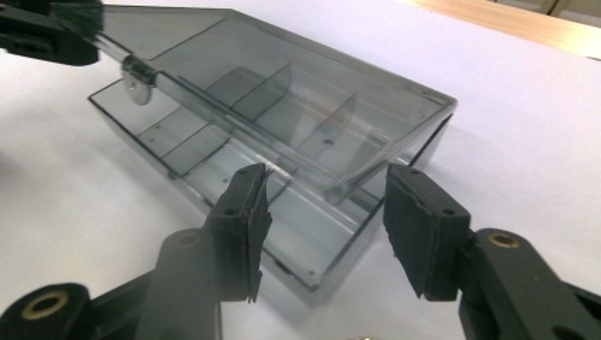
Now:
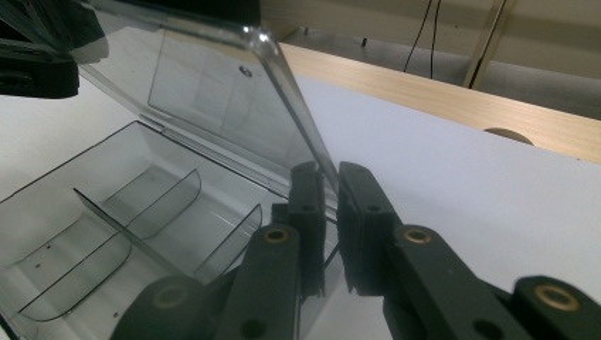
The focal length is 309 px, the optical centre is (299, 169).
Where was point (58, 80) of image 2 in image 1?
moved
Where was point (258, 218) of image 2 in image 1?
[349, 111]
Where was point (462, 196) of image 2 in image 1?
[547, 110]
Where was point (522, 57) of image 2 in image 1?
out of view
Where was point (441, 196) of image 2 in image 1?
[525, 108]
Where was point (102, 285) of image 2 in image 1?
[209, 158]
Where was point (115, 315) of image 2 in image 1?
[225, 180]
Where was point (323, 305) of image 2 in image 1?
hidden
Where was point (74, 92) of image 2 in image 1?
moved
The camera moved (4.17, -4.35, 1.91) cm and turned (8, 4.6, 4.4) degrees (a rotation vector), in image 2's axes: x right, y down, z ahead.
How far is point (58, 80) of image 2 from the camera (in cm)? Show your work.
Match in image 1: it moved, so can't triangulate
Depth ≈ 16.8 cm
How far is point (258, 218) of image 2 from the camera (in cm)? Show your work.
Match in image 1: (349, 111)
Lens distortion: small
With the camera's turn undone = (349, 111) rotated by (-8, -4.6, -4.4) degrees = (320, 152)
Disparity in y = 152 − 218 = -66 px
Pixels from centre = 152 − 169 = -17 px
Depth = (focal length × move down − pixels from centre × move ahead) / disparity = (309 × (-4.35) − (-17) × 1.91) / (-66) = (-1344.15 − (-32.47)) / (-66) = -1311.68 / (-66) = 19.9 cm
